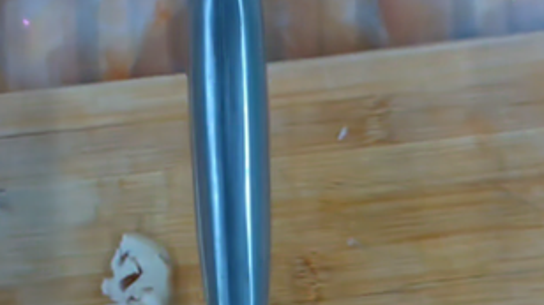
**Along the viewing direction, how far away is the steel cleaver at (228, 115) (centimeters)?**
15.6 centimeters

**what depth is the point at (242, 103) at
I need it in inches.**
6.2 inches

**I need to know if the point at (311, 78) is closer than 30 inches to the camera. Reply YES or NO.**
YES

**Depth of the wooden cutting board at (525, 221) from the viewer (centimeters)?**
32.8 centimeters

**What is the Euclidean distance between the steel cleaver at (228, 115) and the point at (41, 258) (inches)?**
7.8 inches

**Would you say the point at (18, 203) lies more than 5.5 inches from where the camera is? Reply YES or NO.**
YES

